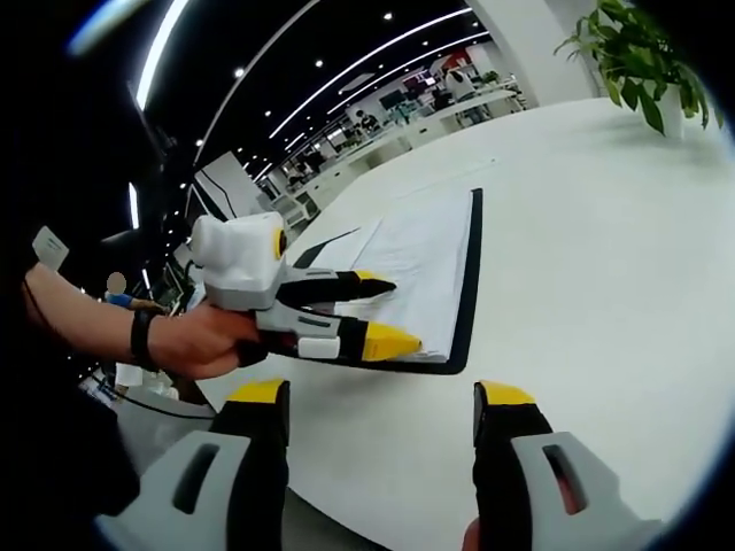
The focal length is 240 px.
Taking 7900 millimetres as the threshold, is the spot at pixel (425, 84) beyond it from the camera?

no

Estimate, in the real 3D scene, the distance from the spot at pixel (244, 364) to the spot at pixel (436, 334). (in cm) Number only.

18.2

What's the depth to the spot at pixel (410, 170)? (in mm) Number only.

716

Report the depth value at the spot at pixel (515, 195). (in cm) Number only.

29.6

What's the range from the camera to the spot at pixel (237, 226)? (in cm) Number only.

15.3

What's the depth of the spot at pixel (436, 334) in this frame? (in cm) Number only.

19.4

